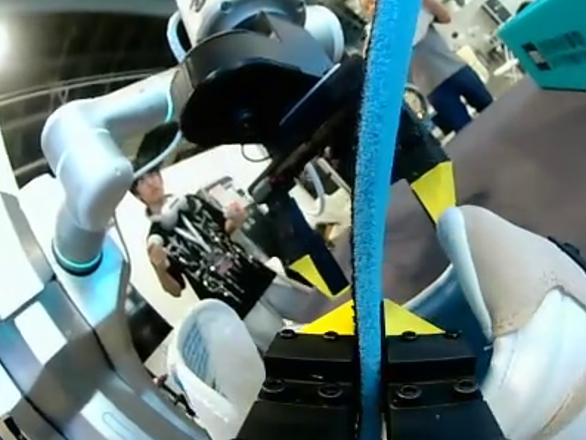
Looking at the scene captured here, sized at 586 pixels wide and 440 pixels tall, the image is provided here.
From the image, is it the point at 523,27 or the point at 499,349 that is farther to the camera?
the point at 523,27

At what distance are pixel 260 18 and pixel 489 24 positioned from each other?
6714 mm

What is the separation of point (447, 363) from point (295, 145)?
160 millimetres

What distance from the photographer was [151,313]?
8.148 ft

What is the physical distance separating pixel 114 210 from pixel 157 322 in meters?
2.37

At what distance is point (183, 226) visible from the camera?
1.52 meters

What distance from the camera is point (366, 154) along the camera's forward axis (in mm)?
62

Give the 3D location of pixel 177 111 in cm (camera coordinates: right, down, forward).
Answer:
(-6.2, -5.3, 14.6)

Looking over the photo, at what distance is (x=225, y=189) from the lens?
3.20 metres

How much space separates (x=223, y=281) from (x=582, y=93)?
1.52 metres

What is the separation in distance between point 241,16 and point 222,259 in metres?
1.43

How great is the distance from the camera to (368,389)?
0.08 meters

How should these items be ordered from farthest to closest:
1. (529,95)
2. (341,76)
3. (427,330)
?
1. (529,95)
2. (341,76)
3. (427,330)

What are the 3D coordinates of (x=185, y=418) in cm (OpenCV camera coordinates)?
(-31.1, 50.5, 65.2)

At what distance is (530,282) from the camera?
0.07m

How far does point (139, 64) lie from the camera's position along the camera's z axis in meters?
4.62

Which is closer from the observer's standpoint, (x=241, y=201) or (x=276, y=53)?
(x=276, y=53)

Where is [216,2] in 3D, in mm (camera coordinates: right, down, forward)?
(-65, -148, 178)

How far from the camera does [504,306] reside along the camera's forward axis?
67 millimetres

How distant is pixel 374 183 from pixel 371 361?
50mm

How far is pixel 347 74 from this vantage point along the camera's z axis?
156mm

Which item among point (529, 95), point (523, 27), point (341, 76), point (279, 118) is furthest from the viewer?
point (529, 95)

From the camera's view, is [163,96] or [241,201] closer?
[163,96]
